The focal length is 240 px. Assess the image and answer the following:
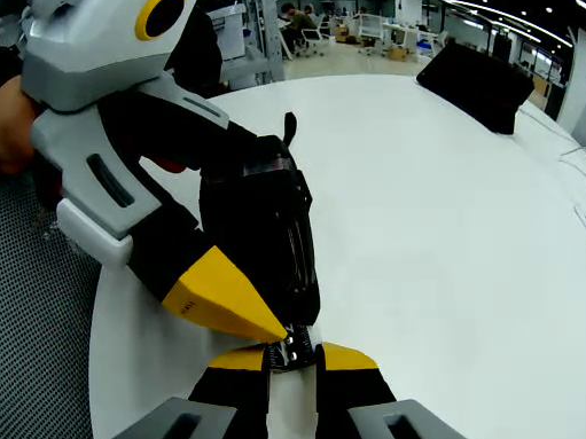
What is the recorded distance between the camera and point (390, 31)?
2.60m

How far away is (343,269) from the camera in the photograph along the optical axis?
157 mm

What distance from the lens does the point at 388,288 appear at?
0.14 m

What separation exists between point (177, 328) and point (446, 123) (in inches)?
16.12

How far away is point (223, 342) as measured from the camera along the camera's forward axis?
0.436 ft

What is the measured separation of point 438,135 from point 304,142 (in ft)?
0.59

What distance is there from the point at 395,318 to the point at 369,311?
0.055 feet

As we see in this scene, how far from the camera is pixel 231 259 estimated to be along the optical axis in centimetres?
9.8

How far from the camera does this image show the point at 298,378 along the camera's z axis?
0.12 metres

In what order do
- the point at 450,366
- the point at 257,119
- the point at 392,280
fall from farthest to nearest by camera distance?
the point at 257,119, the point at 392,280, the point at 450,366

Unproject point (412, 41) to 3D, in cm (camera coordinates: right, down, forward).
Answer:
(178.3, -268.3, 259.7)

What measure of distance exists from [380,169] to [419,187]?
0.138 ft

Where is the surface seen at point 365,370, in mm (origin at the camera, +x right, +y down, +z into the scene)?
(27, 57, 76)

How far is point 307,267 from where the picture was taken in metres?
0.10

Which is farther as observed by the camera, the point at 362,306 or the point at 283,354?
the point at 362,306

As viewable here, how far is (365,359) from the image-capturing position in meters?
0.08

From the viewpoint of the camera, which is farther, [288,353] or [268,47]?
[268,47]
